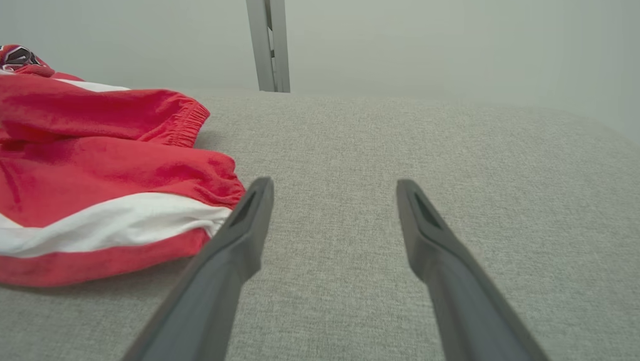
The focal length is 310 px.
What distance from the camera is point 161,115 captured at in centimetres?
27.4

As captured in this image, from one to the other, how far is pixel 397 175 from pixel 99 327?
231 millimetres

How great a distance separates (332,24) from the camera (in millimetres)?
630

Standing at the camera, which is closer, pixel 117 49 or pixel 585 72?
pixel 585 72

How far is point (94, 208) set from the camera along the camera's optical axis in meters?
0.169

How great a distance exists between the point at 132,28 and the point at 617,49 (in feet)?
3.473

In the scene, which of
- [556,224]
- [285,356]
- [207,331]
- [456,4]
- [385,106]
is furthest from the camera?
[456,4]

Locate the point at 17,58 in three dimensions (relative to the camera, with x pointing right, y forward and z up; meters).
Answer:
(-0.467, 0.449, 0.188)

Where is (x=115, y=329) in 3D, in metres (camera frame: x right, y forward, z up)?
(-0.114, 0.175, -0.083)

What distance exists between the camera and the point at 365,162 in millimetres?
282

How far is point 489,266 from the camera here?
201 mm

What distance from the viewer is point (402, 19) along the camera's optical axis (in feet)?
2.000

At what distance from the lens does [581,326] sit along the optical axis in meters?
0.173

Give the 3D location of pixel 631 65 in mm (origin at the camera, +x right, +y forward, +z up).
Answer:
(669, 612, 244)

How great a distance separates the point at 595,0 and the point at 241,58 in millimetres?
737

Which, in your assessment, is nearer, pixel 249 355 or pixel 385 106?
pixel 249 355

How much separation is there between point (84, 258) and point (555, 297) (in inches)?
10.72

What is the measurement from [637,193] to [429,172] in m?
0.188

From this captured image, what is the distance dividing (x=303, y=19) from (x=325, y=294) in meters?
0.604

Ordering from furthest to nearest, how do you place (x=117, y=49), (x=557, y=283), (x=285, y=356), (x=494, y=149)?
(x=117, y=49) > (x=494, y=149) > (x=557, y=283) > (x=285, y=356)

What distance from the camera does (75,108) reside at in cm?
23.3

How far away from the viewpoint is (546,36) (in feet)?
1.962
